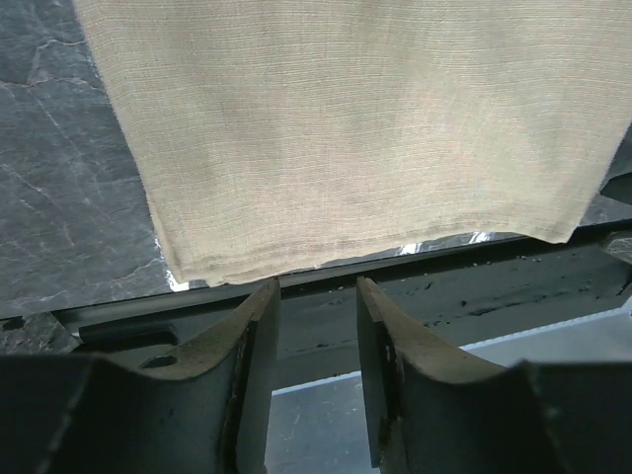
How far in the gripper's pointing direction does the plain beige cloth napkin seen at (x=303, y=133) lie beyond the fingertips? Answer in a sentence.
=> The gripper's remaining advance to be level with the plain beige cloth napkin seen at (x=303, y=133) is 7.4 centimeters.
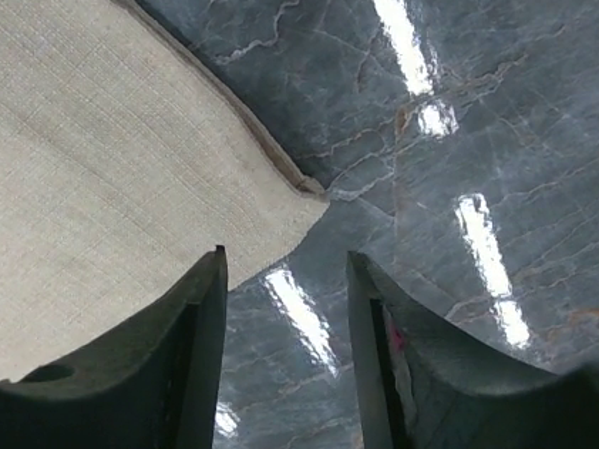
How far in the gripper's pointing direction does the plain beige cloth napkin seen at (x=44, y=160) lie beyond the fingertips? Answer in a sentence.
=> The gripper's remaining advance to be level with the plain beige cloth napkin seen at (x=44, y=160) is 3.8 centimeters.
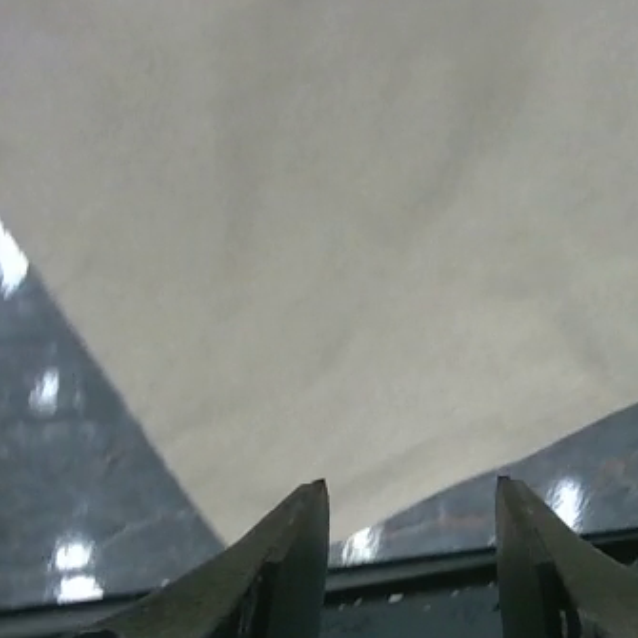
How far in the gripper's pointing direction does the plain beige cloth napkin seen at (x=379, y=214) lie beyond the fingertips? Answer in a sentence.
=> The gripper's remaining advance to be level with the plain beige cloth napkin seen at (x=379, y=214) is 13.3 centimeters.
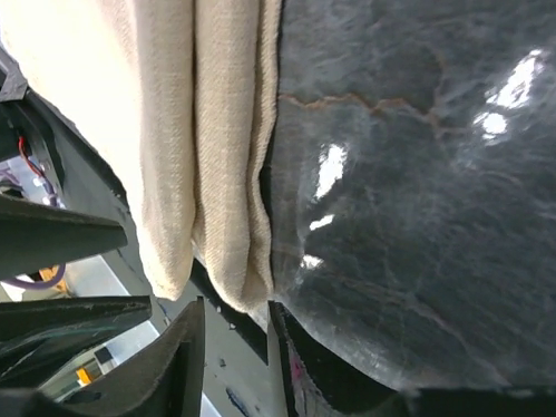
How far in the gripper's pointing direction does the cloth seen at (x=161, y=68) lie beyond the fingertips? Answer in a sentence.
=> The gripper's remaining advance to be level with the cloth seen at (x=161, y=68) is 1.9 centimeters.
